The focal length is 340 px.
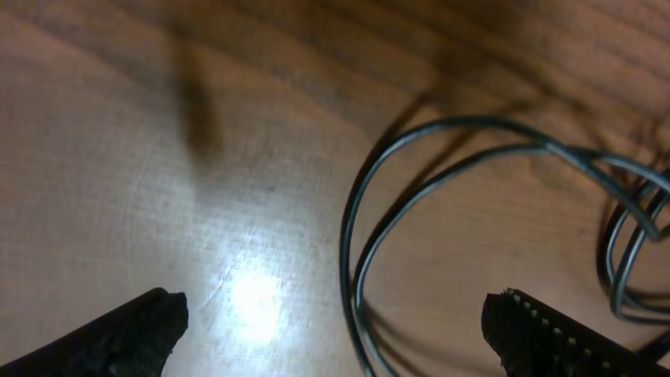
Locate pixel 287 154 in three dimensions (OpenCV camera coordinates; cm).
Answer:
(-2.0, -1.3, 13.3)

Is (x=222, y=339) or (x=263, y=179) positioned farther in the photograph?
(x=222, y=339)

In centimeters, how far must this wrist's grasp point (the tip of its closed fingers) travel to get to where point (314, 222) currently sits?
5.5

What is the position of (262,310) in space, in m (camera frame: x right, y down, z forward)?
(-0.035, 0.056, 0.156)

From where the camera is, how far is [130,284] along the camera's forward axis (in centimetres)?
14.0

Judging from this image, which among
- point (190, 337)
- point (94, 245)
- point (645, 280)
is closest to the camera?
point (94, 245)

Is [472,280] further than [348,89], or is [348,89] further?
[472,280]

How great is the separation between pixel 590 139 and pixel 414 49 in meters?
0.097

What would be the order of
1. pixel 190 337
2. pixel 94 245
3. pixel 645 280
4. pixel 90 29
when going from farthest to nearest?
pixel 645 280 > pixel 190 337 > pixel 94 245 > pixel 90 29

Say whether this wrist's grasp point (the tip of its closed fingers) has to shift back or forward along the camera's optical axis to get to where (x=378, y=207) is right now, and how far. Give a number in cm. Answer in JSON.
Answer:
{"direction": "forward", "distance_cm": 5.3}

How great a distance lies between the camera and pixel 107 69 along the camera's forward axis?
0.369 feet

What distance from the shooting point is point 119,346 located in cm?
7.3

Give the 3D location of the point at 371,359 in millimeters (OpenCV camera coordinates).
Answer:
(18, 91, 180)

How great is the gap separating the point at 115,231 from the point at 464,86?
0.490 ft

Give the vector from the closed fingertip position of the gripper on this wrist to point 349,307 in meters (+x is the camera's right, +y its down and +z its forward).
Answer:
(0.007, 0.023, 0.068)

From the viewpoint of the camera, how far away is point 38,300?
13.6 cm

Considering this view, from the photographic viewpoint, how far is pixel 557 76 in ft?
0.465

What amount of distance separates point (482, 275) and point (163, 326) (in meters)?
0.146

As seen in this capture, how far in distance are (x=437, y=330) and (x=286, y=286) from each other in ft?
0.284

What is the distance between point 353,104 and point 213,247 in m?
0.082

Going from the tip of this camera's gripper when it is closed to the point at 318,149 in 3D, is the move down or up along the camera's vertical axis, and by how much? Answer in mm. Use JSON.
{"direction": "up", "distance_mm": 49}

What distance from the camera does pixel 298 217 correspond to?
0.143 m

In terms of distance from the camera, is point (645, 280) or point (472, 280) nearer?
point (472, 280)

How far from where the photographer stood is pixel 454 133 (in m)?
0.143

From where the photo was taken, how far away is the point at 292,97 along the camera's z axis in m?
0.126

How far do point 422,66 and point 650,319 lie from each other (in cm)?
22.1

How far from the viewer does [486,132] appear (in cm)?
14.5
